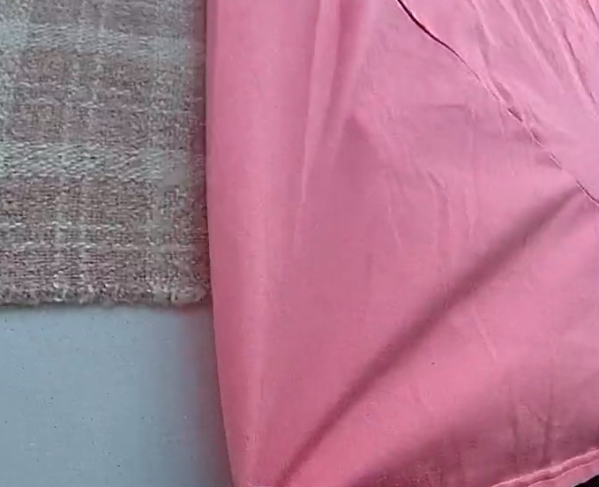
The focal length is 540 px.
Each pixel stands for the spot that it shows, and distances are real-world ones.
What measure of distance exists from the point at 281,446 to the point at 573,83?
279mm

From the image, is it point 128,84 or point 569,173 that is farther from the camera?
point 569,173

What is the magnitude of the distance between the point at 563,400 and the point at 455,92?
0.13m

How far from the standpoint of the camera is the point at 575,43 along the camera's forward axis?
318 mm

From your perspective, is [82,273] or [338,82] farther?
[338,82]

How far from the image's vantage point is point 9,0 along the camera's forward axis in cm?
13.4

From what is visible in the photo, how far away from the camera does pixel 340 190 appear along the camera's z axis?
174mm

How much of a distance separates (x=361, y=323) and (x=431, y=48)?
0.442 feet

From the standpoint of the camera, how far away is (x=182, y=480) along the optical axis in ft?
0.40

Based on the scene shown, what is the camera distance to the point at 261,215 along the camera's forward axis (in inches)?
6.06

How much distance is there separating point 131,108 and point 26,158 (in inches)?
1.30

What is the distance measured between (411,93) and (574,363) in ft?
0.41

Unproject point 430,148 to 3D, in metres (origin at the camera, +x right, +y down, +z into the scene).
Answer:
(0.049, -0.037, 0.198)

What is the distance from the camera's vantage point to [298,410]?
139 mm

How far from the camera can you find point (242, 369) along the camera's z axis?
0.13 m

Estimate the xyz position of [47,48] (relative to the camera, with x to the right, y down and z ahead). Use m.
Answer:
(-0.069, -0.059, 0.137)

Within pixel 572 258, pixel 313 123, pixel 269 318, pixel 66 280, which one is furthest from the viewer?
pixel 572 258

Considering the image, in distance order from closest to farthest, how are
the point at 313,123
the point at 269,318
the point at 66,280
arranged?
the point at 66,280 < the point at 269,318 < the point at 313,123

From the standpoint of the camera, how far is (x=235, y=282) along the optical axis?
143mm

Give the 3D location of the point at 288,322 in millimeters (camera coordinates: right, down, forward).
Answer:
(-3, 22, 149)

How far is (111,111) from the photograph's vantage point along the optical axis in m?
0.14

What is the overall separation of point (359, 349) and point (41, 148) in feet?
0.34

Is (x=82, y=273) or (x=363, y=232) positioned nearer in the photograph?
(x=82, y=273)
